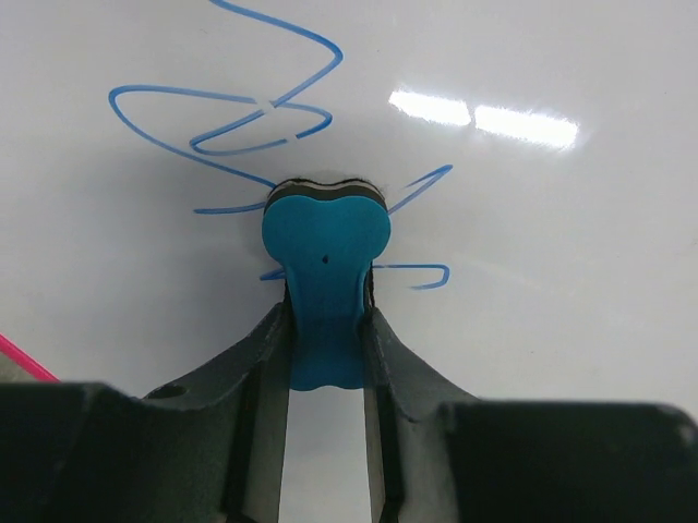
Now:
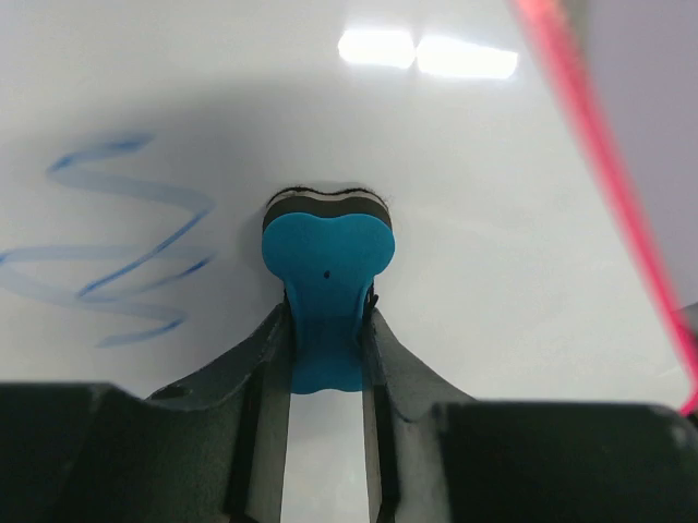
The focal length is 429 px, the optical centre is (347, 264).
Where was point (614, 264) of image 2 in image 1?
out of view
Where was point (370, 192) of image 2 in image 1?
moved
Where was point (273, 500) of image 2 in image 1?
on the gripper
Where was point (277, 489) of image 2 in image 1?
on the gripper
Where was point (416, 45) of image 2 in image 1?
moved
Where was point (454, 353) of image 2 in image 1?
[552, 252]
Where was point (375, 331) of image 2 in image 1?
on the gripper
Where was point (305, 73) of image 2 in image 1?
out of view
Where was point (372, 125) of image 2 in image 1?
out of view
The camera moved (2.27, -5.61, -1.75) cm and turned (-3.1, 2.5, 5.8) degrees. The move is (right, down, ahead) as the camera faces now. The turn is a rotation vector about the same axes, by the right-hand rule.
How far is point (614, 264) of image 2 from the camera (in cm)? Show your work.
In image 1: out of view, so can't triangulate
Estimated depth ≈ 16.2 cm
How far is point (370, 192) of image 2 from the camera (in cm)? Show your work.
In image 1: it moved, so can't triangulate
Estimated depth ≈ 13.4 cm
